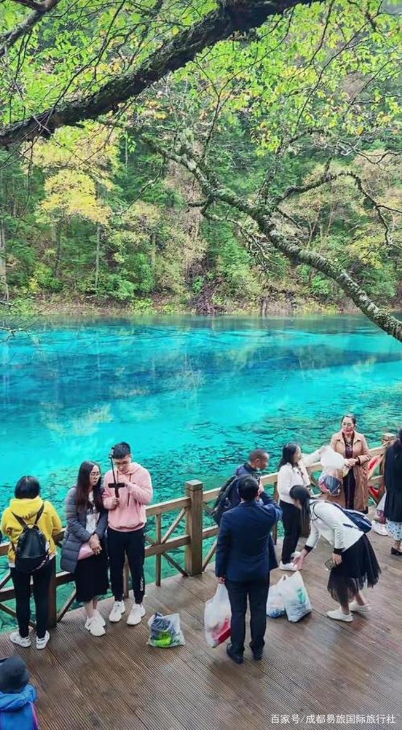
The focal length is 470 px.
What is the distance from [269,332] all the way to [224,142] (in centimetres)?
1020

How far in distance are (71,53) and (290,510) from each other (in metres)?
4.59

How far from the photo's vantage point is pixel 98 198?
26.5 metres

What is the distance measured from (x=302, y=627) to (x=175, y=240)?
2924 cm

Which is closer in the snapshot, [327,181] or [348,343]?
[327,181]

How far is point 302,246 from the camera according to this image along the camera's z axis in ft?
9.75

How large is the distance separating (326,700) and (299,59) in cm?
630

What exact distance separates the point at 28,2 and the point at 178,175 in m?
27.9

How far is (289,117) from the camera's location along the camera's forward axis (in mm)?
5406

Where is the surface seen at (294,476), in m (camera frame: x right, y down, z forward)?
(0.85, 1.02, 4.34)

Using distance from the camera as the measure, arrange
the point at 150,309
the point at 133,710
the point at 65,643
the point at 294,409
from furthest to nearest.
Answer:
1. the point at 150,309
2. the point at 294,409
3. the point at 65,643
4. the point at 133,710

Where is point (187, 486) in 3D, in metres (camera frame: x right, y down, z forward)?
(-0.13, 1.10, 4.29)

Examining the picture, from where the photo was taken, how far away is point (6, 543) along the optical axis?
3393mm

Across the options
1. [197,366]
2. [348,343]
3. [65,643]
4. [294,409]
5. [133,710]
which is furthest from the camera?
[348,343]

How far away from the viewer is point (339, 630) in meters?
3.63

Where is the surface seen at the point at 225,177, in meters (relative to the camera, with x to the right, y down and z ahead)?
(1.47, -11.30, 28.64)

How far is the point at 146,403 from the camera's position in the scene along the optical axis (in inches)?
610

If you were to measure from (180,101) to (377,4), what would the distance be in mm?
3155

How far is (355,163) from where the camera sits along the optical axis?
25.6 metres

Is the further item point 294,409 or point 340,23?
point 294,409

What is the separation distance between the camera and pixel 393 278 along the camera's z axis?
1275 inches

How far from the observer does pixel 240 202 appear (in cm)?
314

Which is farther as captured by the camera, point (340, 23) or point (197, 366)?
point (197, 366)
